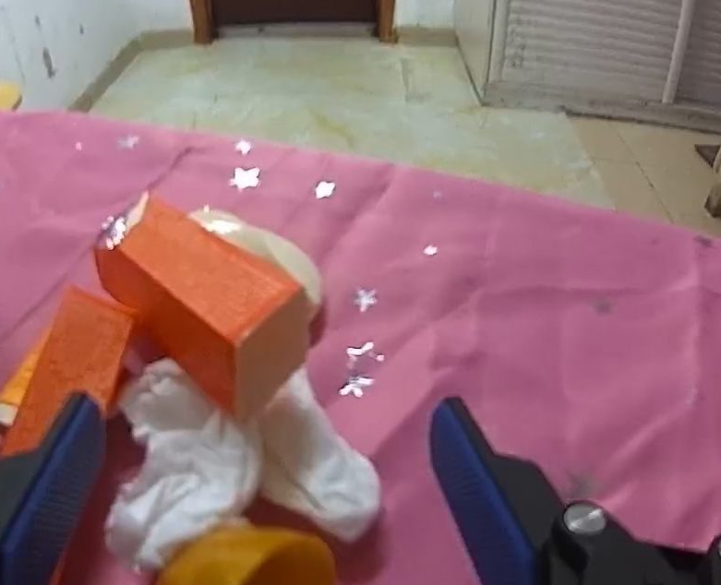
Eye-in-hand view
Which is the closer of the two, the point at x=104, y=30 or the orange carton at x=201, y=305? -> The closer one is the orange carton at x=201, y=305.
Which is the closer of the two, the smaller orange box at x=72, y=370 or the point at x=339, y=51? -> The closer one is the smaller orange box at x=72, y=370.
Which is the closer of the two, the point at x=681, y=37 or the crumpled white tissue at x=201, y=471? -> The closer one is the crumpled white tissue at x=201, y=471.
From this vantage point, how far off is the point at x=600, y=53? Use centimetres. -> Looks like 177.6 centimetres.
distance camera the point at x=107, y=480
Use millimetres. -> The point at x=107, y=480 sits about 148 millimetres away.
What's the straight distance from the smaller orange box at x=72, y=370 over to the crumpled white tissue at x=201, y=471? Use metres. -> Straight line: 0.049 metres.
